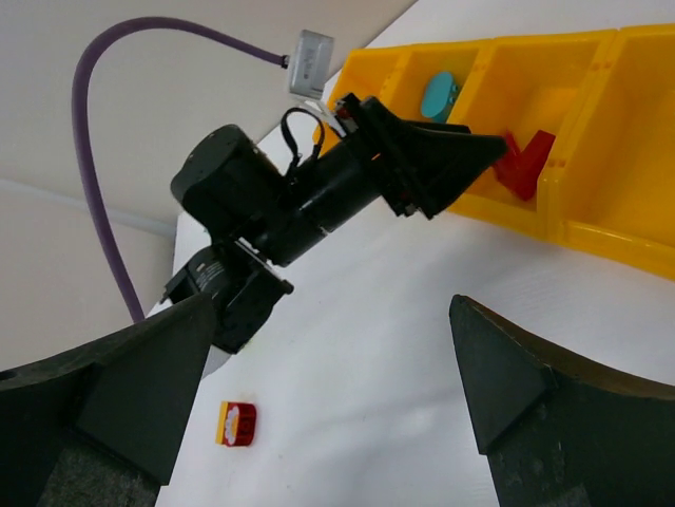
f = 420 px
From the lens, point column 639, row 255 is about 0.31 metres away.
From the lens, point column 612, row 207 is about 0.37 metres away.
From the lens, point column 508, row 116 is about 0.46 metres away.
